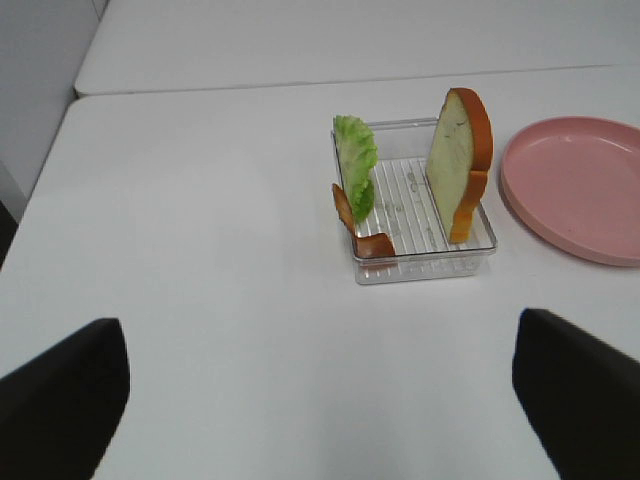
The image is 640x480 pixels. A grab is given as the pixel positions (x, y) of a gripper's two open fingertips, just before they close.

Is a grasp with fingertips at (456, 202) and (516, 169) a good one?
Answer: No

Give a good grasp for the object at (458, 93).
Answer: [[307, 200], [367, 197]]

